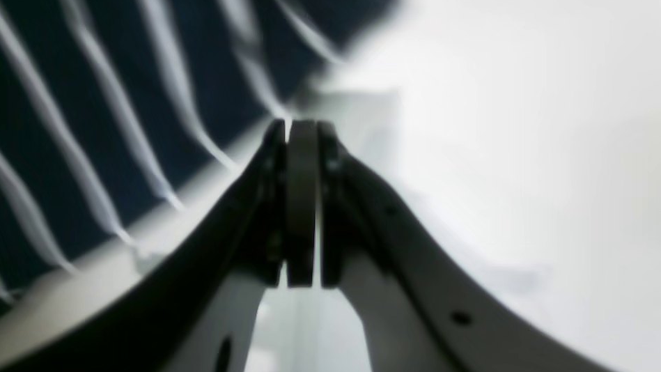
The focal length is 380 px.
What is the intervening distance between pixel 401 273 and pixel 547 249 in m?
0.12

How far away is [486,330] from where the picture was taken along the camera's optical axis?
0.184ft

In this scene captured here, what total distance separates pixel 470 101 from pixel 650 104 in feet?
0.20

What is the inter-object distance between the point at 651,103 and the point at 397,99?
0.288 ft

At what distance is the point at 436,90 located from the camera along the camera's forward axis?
0.14 m

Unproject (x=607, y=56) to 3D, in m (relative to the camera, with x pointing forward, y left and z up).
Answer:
(0.133, -0.093, 0.044)

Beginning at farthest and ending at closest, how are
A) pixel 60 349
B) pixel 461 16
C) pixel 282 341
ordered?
pixel 282 341
pixel 461 16
pixel 60 349

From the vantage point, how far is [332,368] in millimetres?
183

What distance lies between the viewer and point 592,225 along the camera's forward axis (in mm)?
156

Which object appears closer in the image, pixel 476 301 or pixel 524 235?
pixel 476 301

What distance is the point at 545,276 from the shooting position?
0.17 m

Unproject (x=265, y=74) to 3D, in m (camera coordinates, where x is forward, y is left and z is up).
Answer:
(0.139, 0.024, 0.041)

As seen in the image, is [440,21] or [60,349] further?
[440,21]

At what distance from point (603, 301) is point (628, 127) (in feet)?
0.25

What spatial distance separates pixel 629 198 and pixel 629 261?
2.9cm

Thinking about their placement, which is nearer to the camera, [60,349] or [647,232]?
[60,349]

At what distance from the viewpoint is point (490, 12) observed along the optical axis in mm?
128

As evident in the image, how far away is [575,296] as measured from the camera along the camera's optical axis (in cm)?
16.8

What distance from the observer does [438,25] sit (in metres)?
0.13

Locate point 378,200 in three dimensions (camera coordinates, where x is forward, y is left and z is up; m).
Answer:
(0.086, -0.010, -0.003)

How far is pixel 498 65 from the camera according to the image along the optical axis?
13.5 cm

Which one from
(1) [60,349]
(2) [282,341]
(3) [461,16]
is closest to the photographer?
(1) [60,349]

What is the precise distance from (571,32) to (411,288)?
0.381ft
